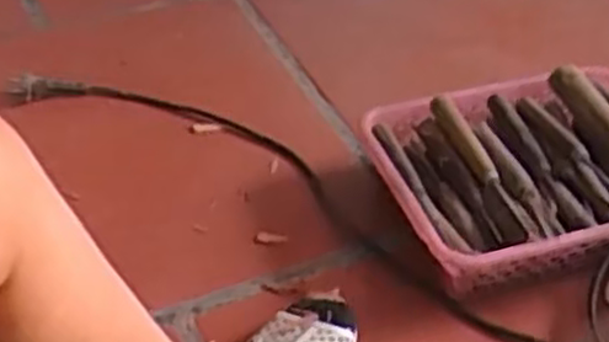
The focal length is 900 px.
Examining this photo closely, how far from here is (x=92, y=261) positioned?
1.559ft

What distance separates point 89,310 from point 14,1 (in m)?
0.902

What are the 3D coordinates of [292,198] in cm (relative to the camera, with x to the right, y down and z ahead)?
(-1.3, 3.0, 98.3)

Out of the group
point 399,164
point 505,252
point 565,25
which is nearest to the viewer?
point 505,252

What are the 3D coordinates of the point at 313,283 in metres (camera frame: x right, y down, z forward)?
(0.008, 0.108, 0.871)

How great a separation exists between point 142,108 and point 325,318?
0.394 metres

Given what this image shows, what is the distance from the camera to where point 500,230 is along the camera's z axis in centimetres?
85.6

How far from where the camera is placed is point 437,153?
938 millimetres

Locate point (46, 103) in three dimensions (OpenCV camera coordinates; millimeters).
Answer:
(-298, -77, 1047)

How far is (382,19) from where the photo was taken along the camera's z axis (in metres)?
1.343

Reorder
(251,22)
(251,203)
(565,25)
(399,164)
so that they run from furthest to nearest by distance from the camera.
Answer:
(565,25) > (251,22) > (251,203) > (399,164)

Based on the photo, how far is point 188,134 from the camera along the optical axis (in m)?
1.027

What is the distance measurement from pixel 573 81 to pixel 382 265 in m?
0.282

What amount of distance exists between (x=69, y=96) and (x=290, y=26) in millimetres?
394

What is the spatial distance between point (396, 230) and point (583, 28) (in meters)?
0.540

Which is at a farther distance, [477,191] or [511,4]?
[511,4]

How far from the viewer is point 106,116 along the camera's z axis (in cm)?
104.5

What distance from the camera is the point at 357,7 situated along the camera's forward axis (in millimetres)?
1340

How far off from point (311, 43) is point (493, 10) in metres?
0.275

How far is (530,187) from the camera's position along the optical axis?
0.864 metres

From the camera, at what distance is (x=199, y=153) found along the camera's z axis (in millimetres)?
1009

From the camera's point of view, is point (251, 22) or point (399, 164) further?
point (251, 22)

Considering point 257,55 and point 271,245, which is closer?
point 271,245
